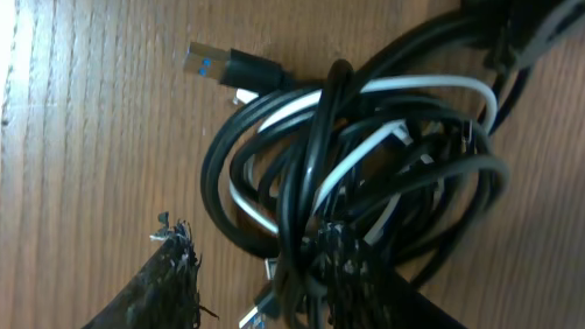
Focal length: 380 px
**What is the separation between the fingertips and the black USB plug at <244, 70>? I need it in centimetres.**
8.0 cm

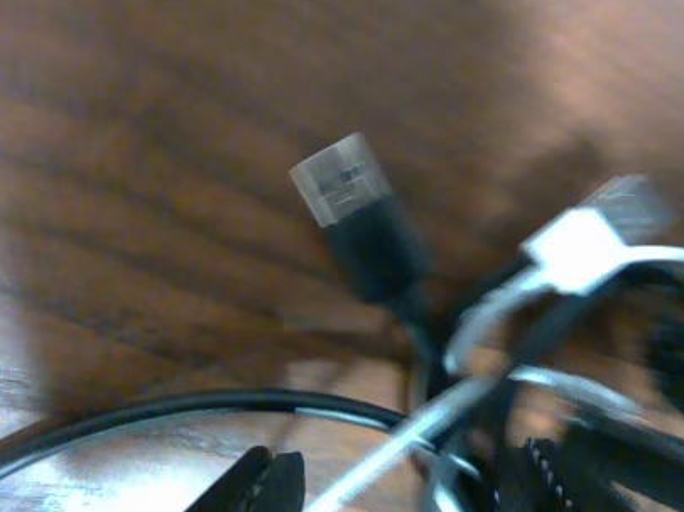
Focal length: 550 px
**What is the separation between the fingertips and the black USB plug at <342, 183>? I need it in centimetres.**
5.5 cm

